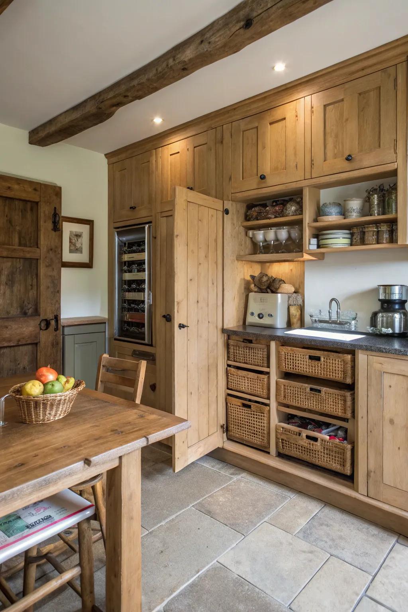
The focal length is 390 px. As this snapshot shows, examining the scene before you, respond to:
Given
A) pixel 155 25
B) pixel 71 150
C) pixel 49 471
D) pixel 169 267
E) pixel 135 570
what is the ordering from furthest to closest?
pixel 71 150 > pixel 169 267 > pixel 155 25 > pixel 135 570 > pixel 49 471

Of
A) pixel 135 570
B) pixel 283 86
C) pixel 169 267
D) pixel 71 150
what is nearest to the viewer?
pixel 135 570

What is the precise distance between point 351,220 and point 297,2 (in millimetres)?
1218

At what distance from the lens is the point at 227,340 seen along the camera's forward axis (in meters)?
2.98

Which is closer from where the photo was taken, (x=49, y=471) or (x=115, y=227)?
(x=49, y=471)

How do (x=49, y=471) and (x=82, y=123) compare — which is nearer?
(x=49, y=471)

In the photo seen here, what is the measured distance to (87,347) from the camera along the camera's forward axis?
3.78m

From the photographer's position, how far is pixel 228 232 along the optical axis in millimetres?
2973

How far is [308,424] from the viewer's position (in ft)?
8.63

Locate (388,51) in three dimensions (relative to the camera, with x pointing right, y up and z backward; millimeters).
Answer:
(1050, 1449, -2229)

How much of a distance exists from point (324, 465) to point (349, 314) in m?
1.01

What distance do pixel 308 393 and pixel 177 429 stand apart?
131cm

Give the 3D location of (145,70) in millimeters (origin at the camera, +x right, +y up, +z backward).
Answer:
(-362, 1448, -2408)

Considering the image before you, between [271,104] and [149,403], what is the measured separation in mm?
2536

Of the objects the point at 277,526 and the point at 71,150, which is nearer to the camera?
the point at 277,526

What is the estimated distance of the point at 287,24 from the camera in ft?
6.46

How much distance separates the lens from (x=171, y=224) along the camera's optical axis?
3168 millimetres

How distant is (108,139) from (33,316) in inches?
68.8

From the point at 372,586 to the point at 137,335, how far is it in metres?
2.50

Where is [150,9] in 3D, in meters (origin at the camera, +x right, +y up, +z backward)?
(-0.27, 1.46, -1.93)

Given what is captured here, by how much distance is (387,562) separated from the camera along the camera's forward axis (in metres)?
1.87

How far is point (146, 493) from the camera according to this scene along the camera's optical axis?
2465 mm

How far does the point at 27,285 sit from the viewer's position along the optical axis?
3.43 meters
